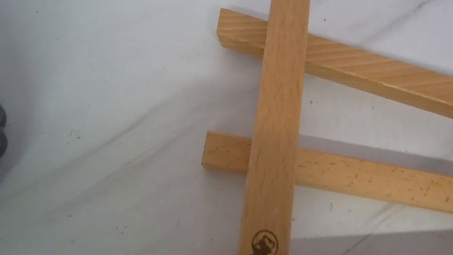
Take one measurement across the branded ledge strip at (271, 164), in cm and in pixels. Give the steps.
Actual size ≈ 2.1 cm
Edge pixels: (248, 162), (295, 167)
Size in the image = √((295 − 248)² + (167 − 162)²) = 47 px
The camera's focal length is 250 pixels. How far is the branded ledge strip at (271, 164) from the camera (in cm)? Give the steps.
Depth = focal length × actual size ÷ size in the image = 250 × 2.1 ÷ 47 = 11.2 cm
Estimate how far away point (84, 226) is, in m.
0.143
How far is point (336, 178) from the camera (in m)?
0.143
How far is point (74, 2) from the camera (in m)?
0.179
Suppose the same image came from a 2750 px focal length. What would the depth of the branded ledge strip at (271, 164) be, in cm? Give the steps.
Depth = focal length × actual size ÷ size in the image = 2750 × 2.1 ÷ 47 = 122.9 cm
